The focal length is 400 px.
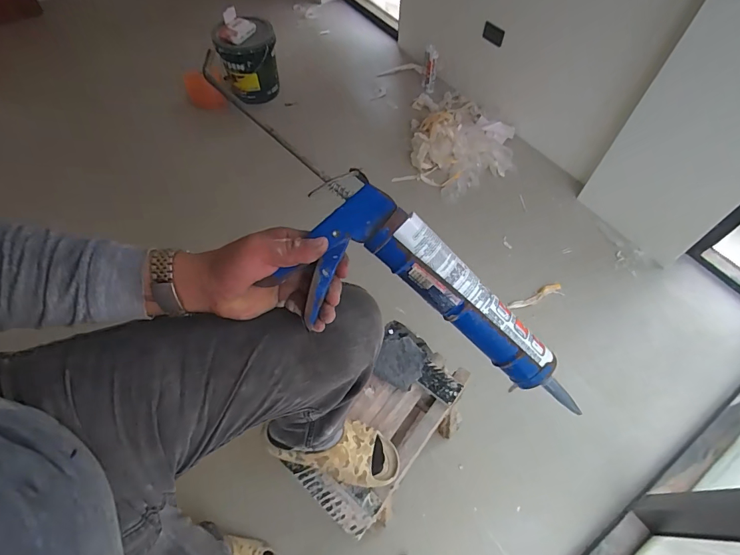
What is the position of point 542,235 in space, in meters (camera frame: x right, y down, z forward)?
(0.755, -0.185, 1.749)

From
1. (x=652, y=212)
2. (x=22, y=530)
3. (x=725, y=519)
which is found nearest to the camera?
(x=22, y=530)

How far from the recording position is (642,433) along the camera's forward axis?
51.18 inches

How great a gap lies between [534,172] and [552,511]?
1.466 metres

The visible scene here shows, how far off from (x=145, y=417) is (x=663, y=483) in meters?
1.494

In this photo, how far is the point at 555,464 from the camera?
1282mm

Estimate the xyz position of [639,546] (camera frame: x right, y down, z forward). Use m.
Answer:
(0.756, 0.755, 1.120)

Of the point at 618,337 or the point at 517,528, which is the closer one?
the point at 517,528

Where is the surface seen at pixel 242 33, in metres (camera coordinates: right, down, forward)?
(-0.625, -1.197, 1.953)

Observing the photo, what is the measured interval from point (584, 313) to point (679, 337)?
339 mm

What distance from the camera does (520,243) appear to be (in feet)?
5.733

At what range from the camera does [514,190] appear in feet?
6.216

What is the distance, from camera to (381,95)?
2293mm

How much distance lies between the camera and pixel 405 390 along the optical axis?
94.0 centimetres

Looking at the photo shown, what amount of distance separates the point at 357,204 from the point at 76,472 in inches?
12.88

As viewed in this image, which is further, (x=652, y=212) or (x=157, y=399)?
(x=652, y=212)

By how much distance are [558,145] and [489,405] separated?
1352 mm

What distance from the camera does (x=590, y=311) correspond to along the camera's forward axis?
5.059 feet

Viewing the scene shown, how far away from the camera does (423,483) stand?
4.133 ft

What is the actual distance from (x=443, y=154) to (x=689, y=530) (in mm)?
1584

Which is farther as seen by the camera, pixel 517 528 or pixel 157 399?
pixel 517 528

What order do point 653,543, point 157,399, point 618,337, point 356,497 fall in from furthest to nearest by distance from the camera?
point 618,337
point 653,543
point 356,497
point 157,399

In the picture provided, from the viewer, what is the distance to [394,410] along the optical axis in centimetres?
91.5
